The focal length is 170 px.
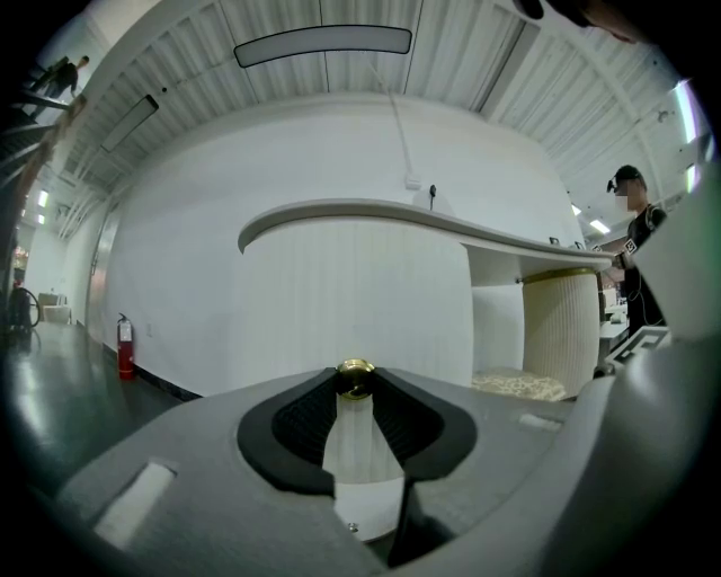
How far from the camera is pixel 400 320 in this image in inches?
5.16

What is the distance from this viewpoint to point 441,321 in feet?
0.46

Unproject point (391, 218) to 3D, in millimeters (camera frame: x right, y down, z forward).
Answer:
(42, -87, 207)

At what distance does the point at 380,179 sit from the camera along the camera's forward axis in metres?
0.88

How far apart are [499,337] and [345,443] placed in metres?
0.98

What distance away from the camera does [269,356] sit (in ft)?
0.42

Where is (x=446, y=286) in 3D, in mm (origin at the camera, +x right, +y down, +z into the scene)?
(81, 1, 146)

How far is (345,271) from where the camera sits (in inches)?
5.12

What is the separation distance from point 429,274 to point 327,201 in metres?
0.14

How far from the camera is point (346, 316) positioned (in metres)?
0.13

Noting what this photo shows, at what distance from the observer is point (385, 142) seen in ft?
3.09

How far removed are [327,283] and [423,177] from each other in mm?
1094

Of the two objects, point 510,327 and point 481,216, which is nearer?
point 510,327

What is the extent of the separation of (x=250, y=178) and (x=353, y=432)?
1.31m

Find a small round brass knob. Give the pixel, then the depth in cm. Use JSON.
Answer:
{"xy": [357, 380], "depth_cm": 10.5}

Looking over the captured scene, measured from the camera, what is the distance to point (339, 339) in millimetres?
124

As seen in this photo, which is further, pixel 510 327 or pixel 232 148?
pixel 232 148

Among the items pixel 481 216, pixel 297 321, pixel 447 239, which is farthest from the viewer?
pixel 481 216
